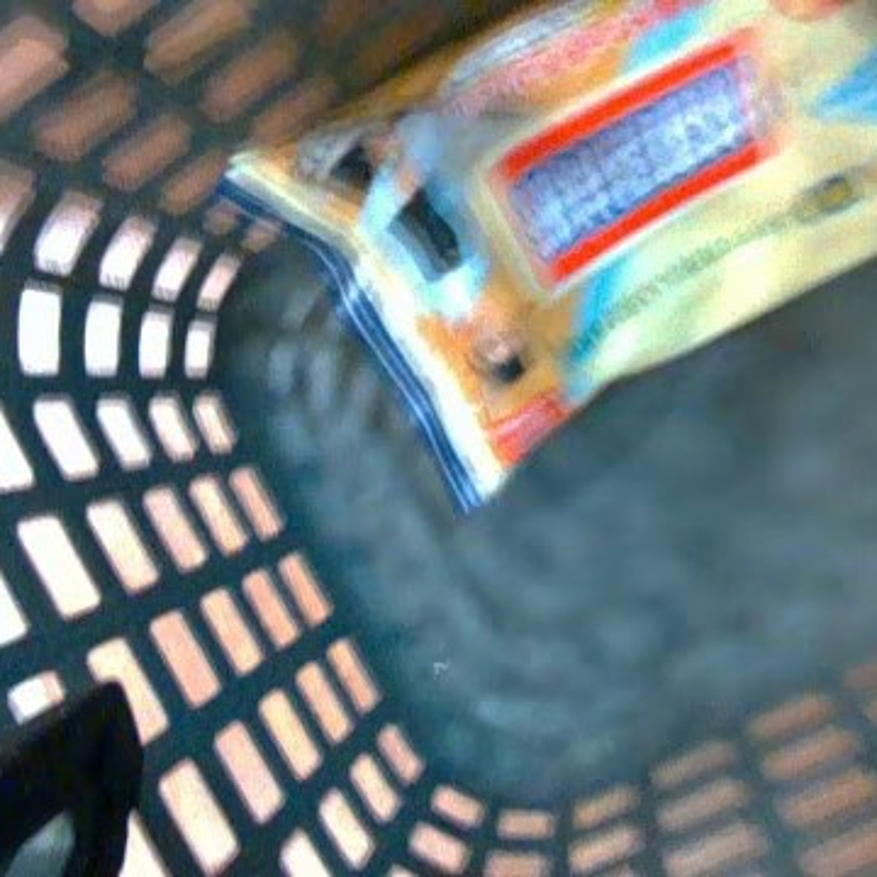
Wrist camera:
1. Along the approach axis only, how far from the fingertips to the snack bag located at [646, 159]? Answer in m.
Around 0.185 meters.
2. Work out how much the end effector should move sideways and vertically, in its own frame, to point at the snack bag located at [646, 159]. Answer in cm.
Right by 3.5 centimeters, up by 4.3 centimeters.
